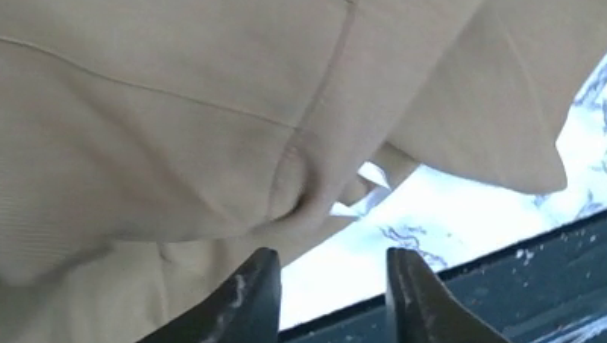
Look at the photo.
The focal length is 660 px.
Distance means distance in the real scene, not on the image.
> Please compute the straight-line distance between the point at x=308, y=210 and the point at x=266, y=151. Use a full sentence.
A string stretched from the point at x=308, y=210 to the point at x=266, y=151 would measure 0.033 m.
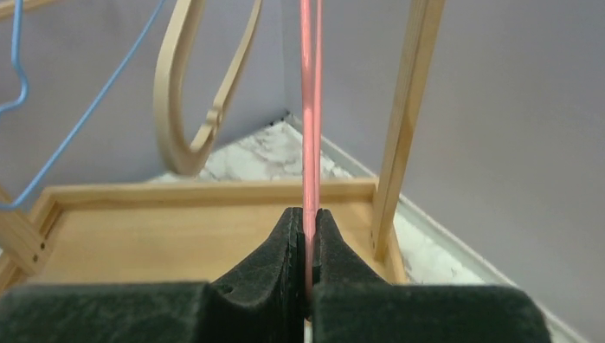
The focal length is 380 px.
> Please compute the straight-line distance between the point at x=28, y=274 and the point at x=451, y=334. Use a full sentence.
A string stretched from the point at x=28, y=274 to the point at x=451, y=334 would measure 0.691 m.
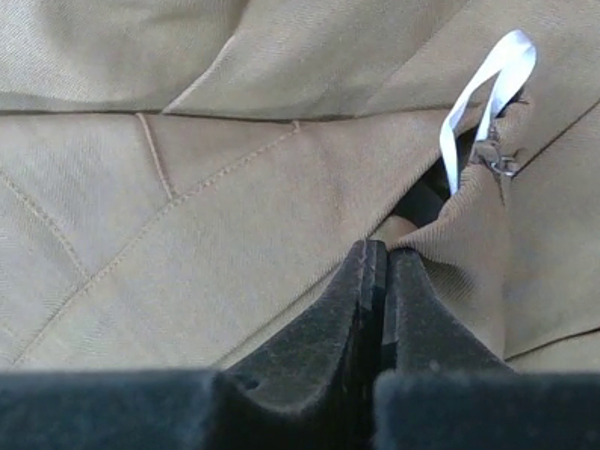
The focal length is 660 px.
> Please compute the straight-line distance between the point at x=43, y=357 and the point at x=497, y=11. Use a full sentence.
A string stretched from the point at x=43, y=357 to the point at x=497, y=11 would measure 0.200 m.
